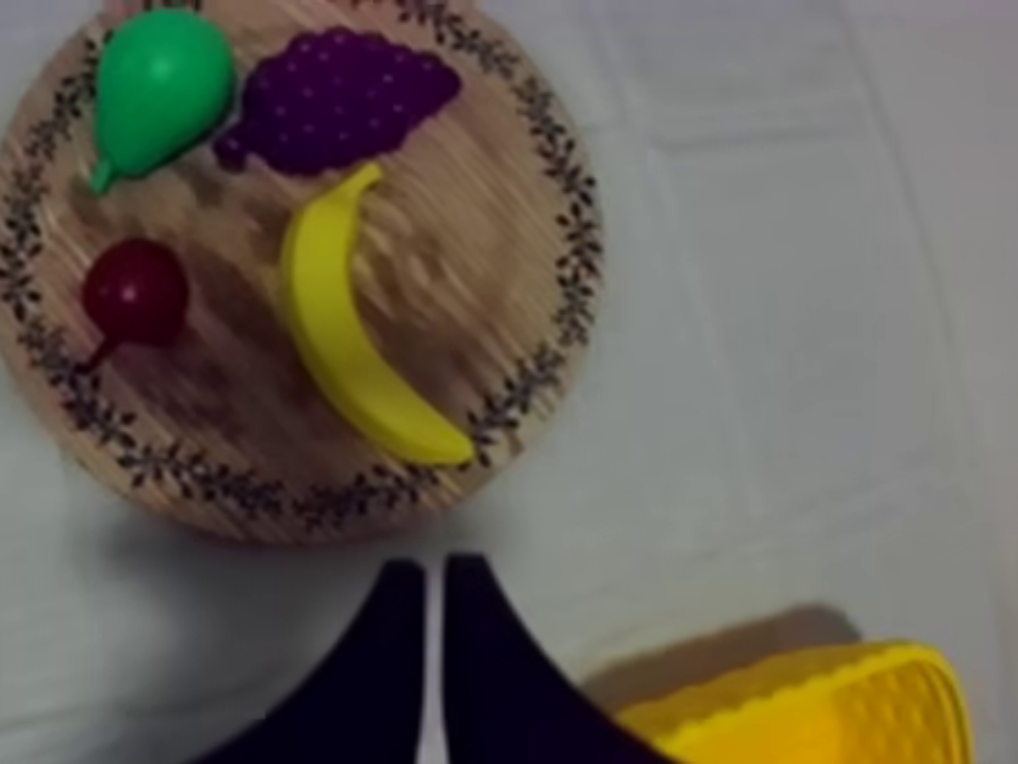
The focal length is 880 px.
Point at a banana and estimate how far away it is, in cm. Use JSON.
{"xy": [362, 385], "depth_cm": 37.2}
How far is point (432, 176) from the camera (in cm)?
42.6
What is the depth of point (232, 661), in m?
0.384
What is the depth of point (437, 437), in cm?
38.2
